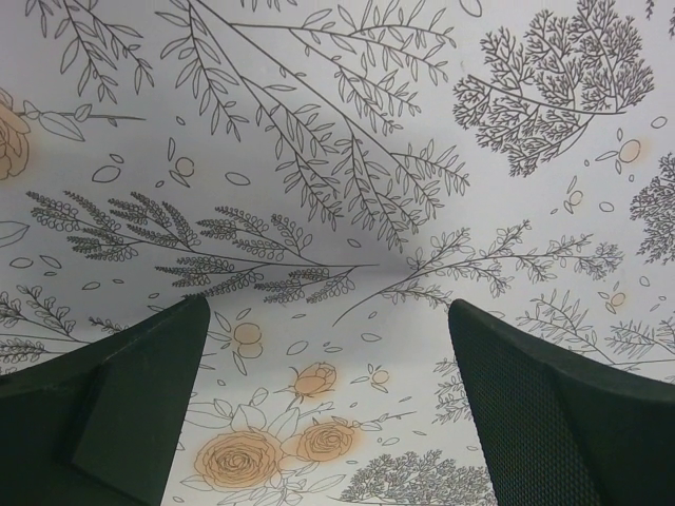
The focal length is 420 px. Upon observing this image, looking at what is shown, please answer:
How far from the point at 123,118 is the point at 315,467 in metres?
0.175

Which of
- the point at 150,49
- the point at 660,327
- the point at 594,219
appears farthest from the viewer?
the point at 660,327

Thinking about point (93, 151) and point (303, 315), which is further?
point (303, 315)

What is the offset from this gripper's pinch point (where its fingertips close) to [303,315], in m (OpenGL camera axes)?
(-0.009, -0.005, -0.013)

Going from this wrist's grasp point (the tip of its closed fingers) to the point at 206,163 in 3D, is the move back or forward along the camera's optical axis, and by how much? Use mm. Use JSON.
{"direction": "back", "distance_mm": 19}

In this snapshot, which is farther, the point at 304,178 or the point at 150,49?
the point at 304,178

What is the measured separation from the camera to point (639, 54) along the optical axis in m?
0.142

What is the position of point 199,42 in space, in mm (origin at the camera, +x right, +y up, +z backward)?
(-36, 60, -116)

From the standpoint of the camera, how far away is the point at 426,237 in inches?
6.20

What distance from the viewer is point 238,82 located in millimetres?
122

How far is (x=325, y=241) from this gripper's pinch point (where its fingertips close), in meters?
0.023

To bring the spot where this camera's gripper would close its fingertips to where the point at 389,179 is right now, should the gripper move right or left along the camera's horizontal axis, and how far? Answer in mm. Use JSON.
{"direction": "right", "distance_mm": 22}

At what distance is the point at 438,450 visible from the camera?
215 mm

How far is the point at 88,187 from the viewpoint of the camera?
12.7 centimetres

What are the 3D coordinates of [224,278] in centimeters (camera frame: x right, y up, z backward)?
(-3.8, -0.8, -14.9)

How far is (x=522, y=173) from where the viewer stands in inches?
6.03

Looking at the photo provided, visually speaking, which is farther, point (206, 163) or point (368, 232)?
point (368, 232)

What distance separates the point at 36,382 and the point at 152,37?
0.092 meters

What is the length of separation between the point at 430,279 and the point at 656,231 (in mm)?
105

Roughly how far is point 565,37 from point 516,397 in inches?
4.61

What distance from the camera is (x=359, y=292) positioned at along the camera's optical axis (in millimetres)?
163

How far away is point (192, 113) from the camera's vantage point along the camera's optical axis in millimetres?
123

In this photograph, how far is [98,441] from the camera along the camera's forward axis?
81 mm

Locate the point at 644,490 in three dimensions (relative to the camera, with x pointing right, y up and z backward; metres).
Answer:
(0.046, -0.034, -0.060)

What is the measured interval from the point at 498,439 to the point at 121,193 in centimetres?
13.0

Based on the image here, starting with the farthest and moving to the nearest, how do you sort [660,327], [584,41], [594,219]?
[660,327]
[594,219]
[584,41]

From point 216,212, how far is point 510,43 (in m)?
0.110
